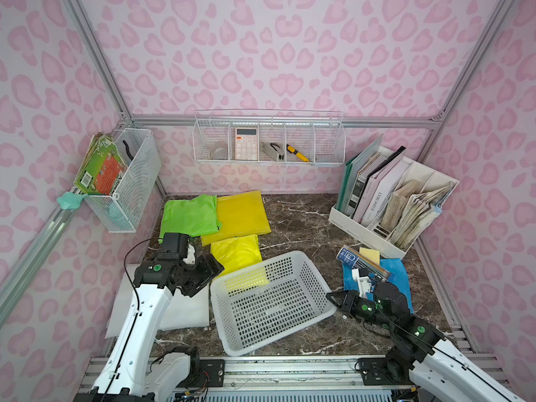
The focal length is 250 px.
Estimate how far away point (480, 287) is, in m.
0.833
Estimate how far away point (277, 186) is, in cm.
124.4
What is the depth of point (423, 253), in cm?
103.5
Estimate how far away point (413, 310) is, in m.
0.864
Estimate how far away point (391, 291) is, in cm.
60.2
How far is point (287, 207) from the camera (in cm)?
117.9
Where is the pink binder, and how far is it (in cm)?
(382, 186), 90.3 cm
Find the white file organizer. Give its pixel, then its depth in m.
(382, 191), 0.907 m
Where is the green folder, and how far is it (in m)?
(353, 165), 0.882 m
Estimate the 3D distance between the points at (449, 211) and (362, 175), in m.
0.365
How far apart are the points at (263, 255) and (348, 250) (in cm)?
32.9
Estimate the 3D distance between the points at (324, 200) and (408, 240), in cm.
40.3
